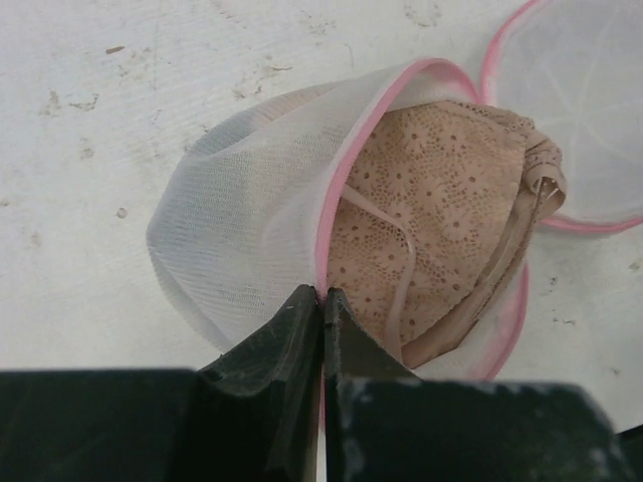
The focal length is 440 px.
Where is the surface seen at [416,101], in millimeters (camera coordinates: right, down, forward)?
(45, -65, 203)

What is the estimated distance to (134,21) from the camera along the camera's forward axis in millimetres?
295

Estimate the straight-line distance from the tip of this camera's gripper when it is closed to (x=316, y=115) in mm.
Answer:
73

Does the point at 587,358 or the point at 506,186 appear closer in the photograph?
the point at 506,186

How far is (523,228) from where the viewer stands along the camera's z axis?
0.19 meters

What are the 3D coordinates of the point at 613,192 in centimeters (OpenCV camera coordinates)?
(19.4, -3.2, 27.9)

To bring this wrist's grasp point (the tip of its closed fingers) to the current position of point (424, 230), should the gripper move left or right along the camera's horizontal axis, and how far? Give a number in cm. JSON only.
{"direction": "right", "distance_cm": 4.6}

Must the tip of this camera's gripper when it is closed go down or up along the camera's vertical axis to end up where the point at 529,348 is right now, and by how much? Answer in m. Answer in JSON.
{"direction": "down", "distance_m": 0.051}

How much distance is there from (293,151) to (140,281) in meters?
0.17

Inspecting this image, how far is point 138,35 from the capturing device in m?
0.29

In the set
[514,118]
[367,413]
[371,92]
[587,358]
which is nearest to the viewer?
[367,413]

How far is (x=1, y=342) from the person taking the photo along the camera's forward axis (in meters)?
0.28

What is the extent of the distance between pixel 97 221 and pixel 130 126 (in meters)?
0.07

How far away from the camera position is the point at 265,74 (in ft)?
0.95

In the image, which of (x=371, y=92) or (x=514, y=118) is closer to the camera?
(x=371, y=92)

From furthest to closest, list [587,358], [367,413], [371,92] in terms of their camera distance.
1. [587,358]
2. [371,92]
3. [367,413]

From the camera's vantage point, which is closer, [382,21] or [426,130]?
[426,130]

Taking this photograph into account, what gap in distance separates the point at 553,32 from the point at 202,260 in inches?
10.86

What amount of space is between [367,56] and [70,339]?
0.27 meters

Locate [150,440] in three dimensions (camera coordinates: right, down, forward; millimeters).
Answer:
(-12, 14, 31)

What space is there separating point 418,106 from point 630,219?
0.18 m

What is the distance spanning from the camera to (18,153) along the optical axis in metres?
0.29

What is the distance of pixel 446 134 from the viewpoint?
0.652ft

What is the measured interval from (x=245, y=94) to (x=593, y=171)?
0.775 ft

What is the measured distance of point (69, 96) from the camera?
0.29 metres

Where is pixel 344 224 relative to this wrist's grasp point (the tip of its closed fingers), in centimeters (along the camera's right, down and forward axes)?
(1.0, -2.6, 3.8)

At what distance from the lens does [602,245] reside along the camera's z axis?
0.911 feet
